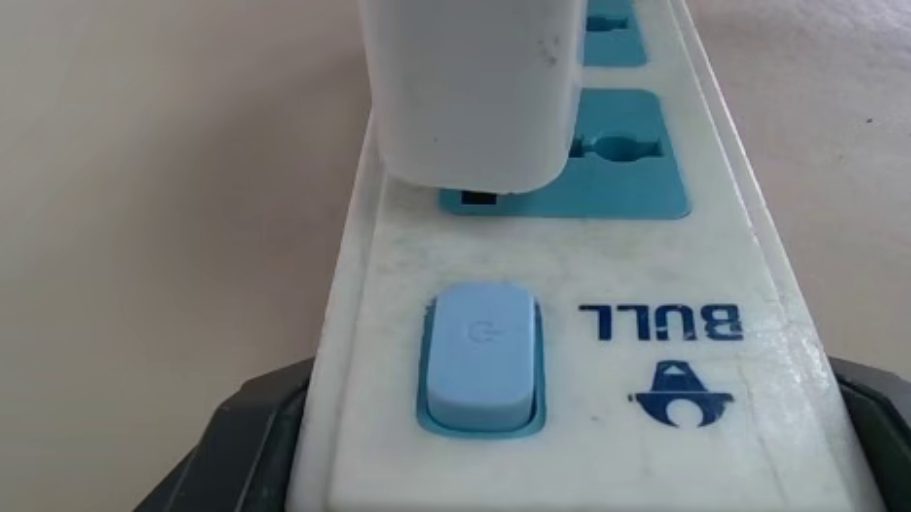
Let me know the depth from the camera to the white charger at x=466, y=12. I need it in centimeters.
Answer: 7.5 cm.
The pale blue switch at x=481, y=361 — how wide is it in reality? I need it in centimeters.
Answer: 1.1 cm.
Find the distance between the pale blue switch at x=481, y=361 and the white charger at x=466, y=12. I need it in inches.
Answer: 1.4 in.
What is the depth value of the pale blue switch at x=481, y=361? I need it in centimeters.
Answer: 7.9 cm.
